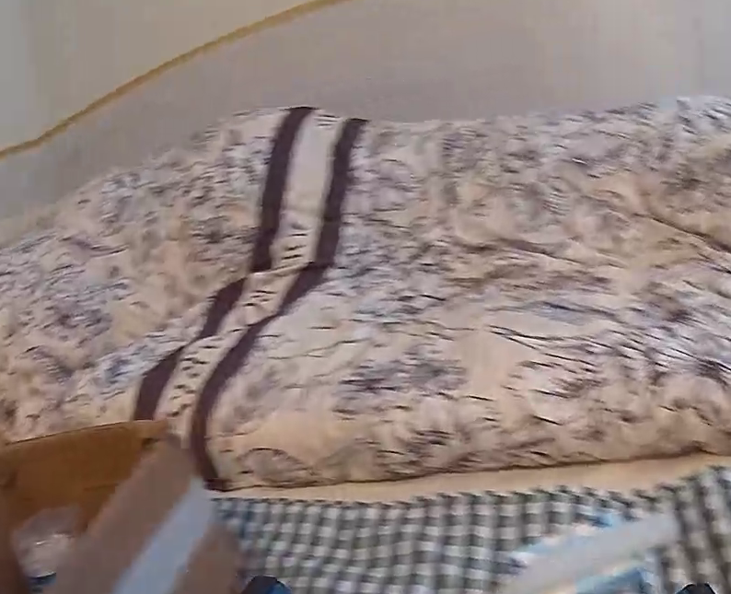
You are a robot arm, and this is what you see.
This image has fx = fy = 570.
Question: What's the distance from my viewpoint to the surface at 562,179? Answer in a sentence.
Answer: The surface at 562,179 sits 0.687 metres from the camera.

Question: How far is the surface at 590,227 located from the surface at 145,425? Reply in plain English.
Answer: Straight-line distance, the surface at 590,227 to the surface at 145,425: 0.535 metres.

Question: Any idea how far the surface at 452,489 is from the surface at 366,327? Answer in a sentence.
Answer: The Euclidean distance from the surface at 452,489 to the surface at 366,327 measures 0.229 metres.

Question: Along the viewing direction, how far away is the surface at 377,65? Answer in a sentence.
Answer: The z-distance from the camera to the surface at 377,65 is 1.171 metres.

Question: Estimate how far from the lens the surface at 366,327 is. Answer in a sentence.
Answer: Seen from the camera, the surface at 366,327 lies at a depth of 0.613 metres.

